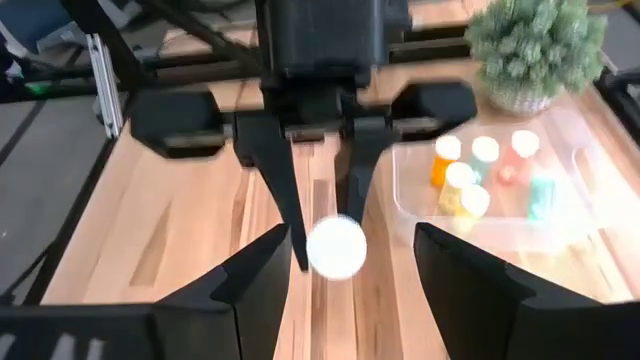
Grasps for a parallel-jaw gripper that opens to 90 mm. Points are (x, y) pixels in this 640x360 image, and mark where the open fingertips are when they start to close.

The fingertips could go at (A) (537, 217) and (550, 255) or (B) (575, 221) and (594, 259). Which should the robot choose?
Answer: A

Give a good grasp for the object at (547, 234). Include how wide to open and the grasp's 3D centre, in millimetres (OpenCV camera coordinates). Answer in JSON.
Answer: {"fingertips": [[477, 258], [534, 212]], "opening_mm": 78, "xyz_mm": [170, 53, 304]}

